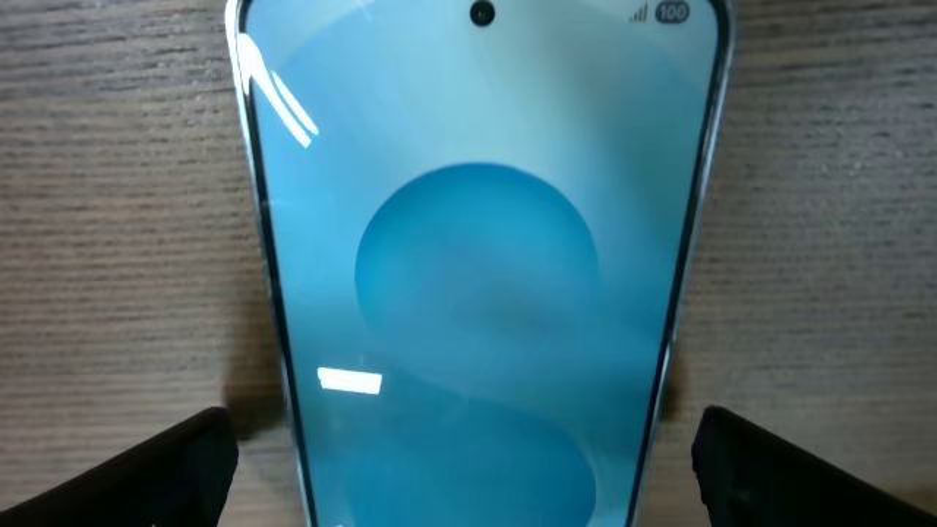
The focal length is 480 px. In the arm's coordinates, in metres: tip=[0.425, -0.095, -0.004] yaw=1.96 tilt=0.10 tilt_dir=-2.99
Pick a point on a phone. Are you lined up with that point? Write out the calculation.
Phone: pixel (479, 132)
Spot straight below the gripper: (464, 432)
Error right in the image ≈ 0.001 m
Error up in the image ≈ 0.059 m
Image right, in the arm's axes = (cos(yaw), sin(yaw)) = (cos(1.96), sin(1.96)) = (-0.379, 0.925)
Image up, in the arm's axes = (-sin(yaw), cos(yaw)) = (-0.925, -0.379)
Move = error right * image right + error up * image up = 0.001 * (-0.379, 0.925) + 0.059 * (-0.925, -0.379) = (-0.055, -0.021) m
New position = tip + move = (0.425, -0.095) + (-0.055, -0.021) = (0.370, -0.116) m
Distance to move = sqrt((-0.055)^2 + (-0.021)^2) = 0.059 m
Lined up (within 0.02 m)? 0.059 >= 0.02, so no
